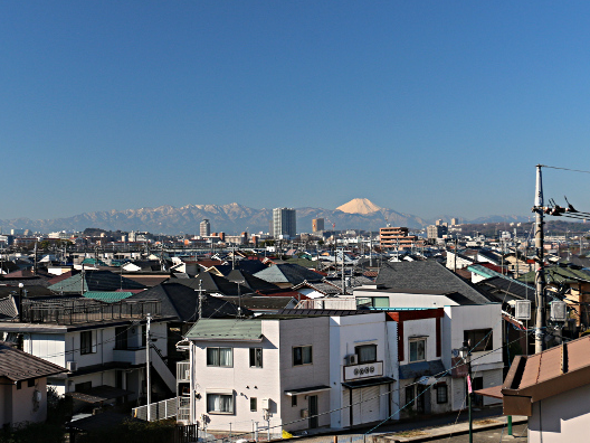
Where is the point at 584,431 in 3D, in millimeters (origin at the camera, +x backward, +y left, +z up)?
(-4440, -1854, -1347)

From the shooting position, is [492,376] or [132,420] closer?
[132,420]

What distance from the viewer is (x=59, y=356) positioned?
24.8m

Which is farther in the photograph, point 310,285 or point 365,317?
point 310,285

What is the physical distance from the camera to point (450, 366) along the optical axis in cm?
2708

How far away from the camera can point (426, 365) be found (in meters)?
26.5

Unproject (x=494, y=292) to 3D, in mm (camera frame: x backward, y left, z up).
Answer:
(-39259, -11386, -4083)

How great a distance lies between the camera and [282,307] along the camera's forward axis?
33.7m

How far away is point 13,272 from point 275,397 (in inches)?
2465

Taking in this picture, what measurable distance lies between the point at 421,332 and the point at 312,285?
55.7ft

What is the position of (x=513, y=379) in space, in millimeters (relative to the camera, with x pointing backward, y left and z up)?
(-4930, -1563, -1139)

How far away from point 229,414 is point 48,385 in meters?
6.91

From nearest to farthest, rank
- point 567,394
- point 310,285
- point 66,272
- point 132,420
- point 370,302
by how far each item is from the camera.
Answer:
point 567,394, point 132,420, point 370,302, point 310,285, point 66,272

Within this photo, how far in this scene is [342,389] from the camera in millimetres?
23948

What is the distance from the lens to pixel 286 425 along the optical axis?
22577mm

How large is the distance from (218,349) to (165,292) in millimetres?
11414

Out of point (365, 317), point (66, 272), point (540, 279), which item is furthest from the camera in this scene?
point (66, 272)

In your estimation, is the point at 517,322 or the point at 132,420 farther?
the point at 517,322

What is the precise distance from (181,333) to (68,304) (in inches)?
213

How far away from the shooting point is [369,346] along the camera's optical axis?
82.2 ft

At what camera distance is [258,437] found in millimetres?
21983

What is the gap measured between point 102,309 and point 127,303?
147 centimetres

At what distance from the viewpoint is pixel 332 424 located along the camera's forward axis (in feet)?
77.7
